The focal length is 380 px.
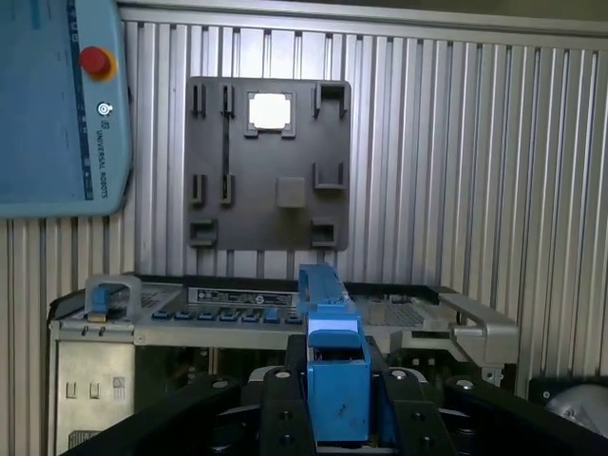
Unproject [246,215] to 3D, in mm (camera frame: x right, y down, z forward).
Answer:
(-73, -22, 479)

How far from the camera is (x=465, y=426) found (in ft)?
0.33

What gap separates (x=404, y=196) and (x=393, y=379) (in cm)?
40.4

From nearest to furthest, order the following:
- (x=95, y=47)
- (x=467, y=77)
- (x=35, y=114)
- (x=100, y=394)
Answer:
(x=100, y=394), (x=95, y=47), (x=35, y=114), (x=467, y=77)

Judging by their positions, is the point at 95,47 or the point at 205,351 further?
the point at 205,351

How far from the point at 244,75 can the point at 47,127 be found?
0.24m

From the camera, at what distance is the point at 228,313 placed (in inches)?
14.39

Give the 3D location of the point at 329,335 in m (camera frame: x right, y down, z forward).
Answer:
(0.009, 0.035, 0.128)

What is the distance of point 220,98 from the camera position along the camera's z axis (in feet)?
1.46

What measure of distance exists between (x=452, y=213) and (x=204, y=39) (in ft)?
1.28

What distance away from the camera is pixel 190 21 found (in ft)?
1.52

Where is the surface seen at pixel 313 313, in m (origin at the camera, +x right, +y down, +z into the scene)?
(0.004, 0.030, 0.139)

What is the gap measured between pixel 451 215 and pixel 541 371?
0.26m

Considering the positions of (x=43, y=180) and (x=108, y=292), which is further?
(x=43, y=180)

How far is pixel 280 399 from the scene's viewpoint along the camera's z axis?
0.10m

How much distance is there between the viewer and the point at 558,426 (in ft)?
0.28

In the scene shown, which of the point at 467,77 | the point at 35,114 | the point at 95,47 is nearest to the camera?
the point at 95,47

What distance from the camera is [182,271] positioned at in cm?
48.2

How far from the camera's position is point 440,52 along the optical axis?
484 mm

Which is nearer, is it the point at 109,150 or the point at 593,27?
the point at 109,150

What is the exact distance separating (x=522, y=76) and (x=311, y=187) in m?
0.32

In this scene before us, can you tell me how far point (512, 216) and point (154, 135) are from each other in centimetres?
48.2

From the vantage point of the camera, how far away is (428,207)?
19.49 inches
